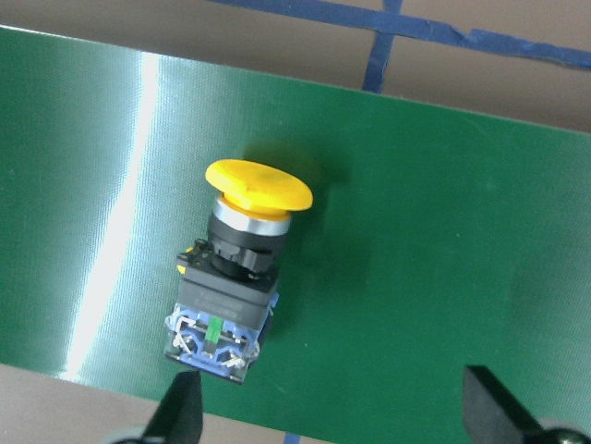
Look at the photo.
end effector lateral offset to the yellow button - left by 2.3 cm
Image vertical correction to aim the gripper at the yellow button - up
